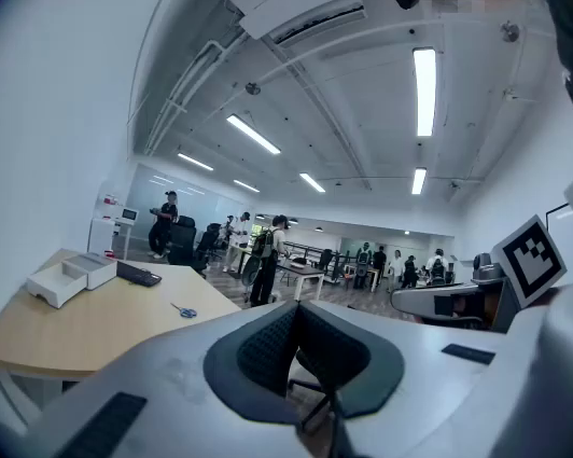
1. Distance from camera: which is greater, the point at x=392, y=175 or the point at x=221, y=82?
the point at x=392, y=175
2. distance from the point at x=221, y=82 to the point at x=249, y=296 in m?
approximately 3.84 m
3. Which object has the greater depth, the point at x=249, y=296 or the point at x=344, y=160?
the point at x=344, y=160
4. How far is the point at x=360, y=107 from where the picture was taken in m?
approximately 2.11 m
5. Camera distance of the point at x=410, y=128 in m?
approximately 2.10 m
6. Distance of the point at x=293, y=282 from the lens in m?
approximately 4.30 m
